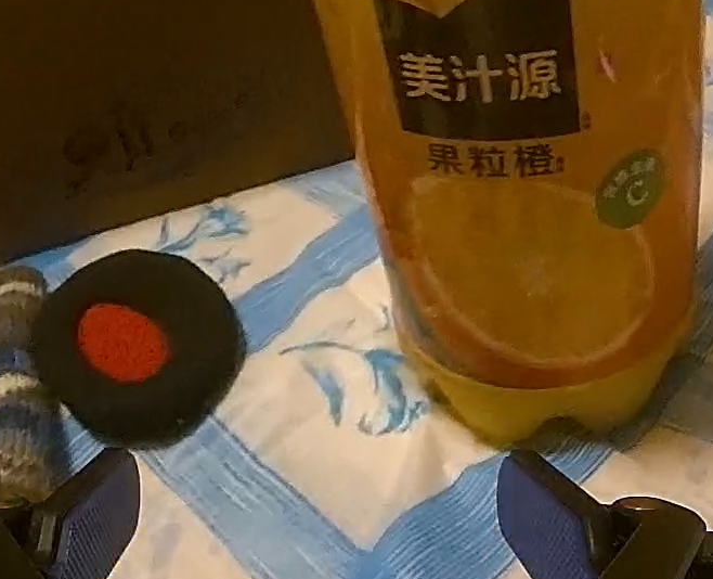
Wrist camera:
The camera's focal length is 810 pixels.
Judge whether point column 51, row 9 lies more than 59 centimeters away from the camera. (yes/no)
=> no
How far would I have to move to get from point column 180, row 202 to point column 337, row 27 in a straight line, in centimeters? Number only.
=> 19.1
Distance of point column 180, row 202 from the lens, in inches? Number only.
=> 13.1
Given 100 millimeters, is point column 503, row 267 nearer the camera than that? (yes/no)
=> no
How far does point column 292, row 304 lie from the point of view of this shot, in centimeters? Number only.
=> 27.3
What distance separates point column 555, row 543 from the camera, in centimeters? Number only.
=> 11.5
